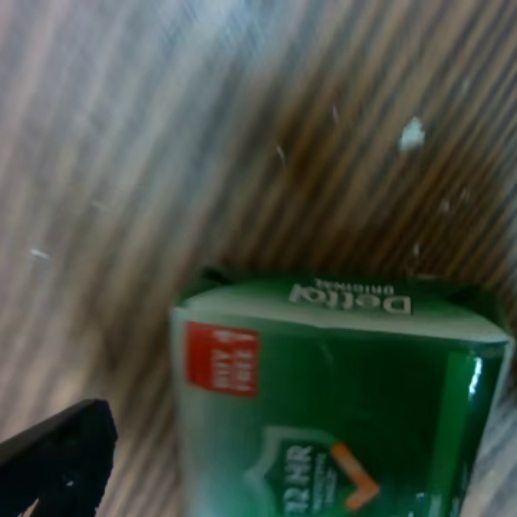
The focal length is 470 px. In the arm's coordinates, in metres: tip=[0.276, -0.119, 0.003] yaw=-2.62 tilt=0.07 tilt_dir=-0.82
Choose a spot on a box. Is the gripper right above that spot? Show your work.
Box: at (341, 372)
Spot straight below the gripper: (328, 427)
Error right in the picture ≈ 0.002 m
Error up in the picture ≈ 0.025 m
Picture right, in the arm's axes = (cos(yaw), sin(yaw)) = (cos(-2.62), sin(-2.62)) = (-0.867, -0.498)
Picture up, in the arm's axes = (-sin(yaw), cos(yaw)) = (0.498, -0.867)
Move = error right × picture right + error up × picture up = 0.002 × (-0.867, -0.498) + 0.025 × (0.498, -0.867) = (0.011, -0.023) m
Goal = tip + move = (0.276, -0.119) + (0.011, -0.023) = (0.287, -0.142) m
Distance to move = √(0.011² + (-0.023)²) = 0.025 m
Lined up (within 0.02 m)? 0.025 ≥ 0.02, so no
